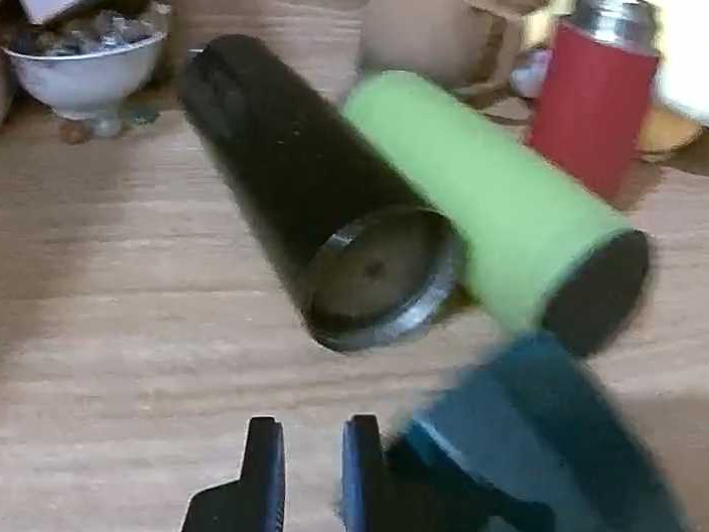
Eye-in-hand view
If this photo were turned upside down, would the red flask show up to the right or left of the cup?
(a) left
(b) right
(a)
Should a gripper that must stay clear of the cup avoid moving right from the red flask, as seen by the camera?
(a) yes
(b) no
(b)
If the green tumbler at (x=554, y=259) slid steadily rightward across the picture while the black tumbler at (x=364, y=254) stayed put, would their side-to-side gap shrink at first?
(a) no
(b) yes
(a)
